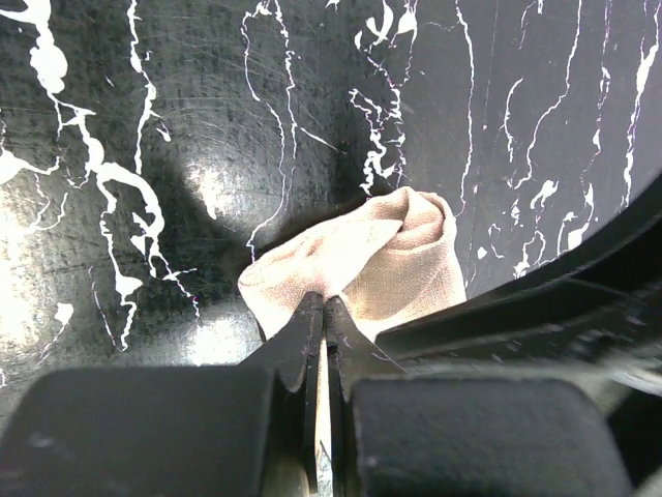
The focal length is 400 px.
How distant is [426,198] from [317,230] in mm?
49

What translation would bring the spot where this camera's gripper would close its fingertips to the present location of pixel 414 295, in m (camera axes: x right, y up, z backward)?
(0.035, 0.002, -0.014)

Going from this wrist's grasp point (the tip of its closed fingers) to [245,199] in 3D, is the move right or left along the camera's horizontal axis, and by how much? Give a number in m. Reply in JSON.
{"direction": "left", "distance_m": 0.031}

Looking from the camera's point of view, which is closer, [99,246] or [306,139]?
[99,246]

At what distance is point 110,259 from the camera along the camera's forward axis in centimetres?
13.5

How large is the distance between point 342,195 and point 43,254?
108mm

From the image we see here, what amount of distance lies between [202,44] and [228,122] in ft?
0.08

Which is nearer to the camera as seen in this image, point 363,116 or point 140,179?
point 140,179

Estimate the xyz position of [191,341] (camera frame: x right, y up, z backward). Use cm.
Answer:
(-5.4, -3.4, -15.6)

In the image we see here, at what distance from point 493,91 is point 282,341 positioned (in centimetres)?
16.3

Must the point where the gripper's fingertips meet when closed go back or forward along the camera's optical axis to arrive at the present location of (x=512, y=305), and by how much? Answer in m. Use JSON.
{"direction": "back", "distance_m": 0.024}

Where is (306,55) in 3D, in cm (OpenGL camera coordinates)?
(-1.0, 7.2, -14.8)

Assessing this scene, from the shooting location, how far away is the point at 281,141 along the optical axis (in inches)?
5.97

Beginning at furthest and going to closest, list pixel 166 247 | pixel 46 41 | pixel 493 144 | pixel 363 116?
pixel 493 144
pixel 363 116
pixel 166 247
pixel 46 41

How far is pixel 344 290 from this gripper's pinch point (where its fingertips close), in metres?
0.009

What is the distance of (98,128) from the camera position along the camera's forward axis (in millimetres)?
125

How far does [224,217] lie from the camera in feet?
0.49

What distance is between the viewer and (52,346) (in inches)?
5.28

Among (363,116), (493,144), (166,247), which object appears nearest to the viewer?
(166,247)

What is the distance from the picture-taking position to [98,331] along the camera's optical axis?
14.0 centimetres

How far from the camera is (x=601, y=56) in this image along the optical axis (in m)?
0.22

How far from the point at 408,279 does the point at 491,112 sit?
0.10 metres

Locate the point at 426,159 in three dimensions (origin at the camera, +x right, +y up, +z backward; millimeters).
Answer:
(43, 42, -184)

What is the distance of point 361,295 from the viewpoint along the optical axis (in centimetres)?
16.1

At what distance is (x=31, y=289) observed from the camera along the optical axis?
0.13 meters
